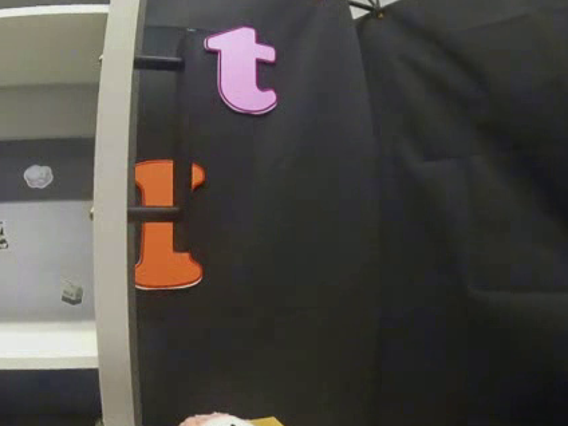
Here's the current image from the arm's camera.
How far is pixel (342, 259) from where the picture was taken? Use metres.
1.062

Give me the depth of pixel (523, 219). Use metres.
0.862

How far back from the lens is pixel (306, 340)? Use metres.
1.003

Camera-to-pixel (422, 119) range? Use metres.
1.076

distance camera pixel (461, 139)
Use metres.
0.988

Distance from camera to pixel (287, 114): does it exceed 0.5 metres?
Yes.

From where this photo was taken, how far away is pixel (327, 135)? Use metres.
1.082

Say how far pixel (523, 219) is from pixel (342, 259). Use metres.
0.461

